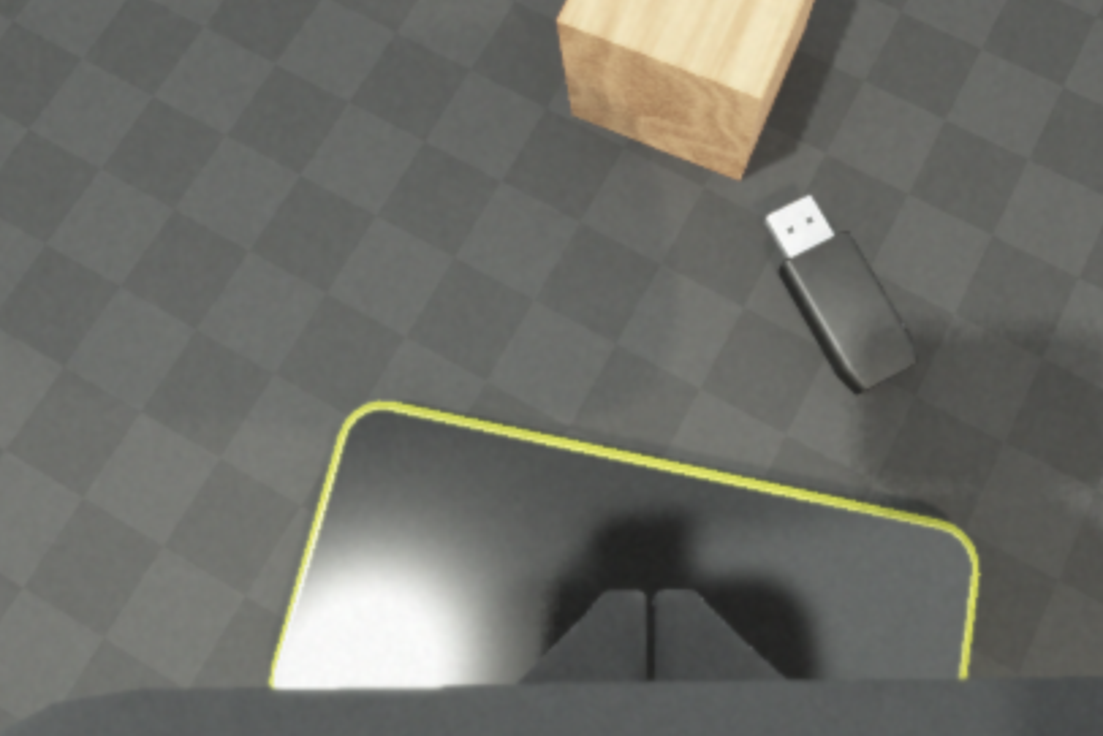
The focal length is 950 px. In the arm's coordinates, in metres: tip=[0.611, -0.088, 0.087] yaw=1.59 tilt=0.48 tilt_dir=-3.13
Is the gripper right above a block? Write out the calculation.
Block: at (691, 12)
Going straight down, the gripper lands at: (646, 585)
Offset right in the picture ≈ 0.011 m
Offset up in the picture ≈ 0.117 m
Picture right, in the arm's axes = (cos(yaw), sin(yaw)) = (cos(1.59), sin(1.59)) = (-0.019, 1.000)
Picture up, in the arm's axes = (-sin(yaw), cos(yaw)) = (-1.000, -0.019)
Move = offset right · picture right + offset up · picture up = 0.011 · (-0.019, 1.000) + 0.117 · (-1.000, -0.019) = (-0.117, 0.009) m
Goal = tip + move = (0.611, -0.088) + (-0.117, 0.009) = (0.494, -0.079) m
Length of the move = √((-0.117)² + 0.009²) = 0.117 m
Lined up (within 0.02 m)? 0.117 ≥ 0.02, so no
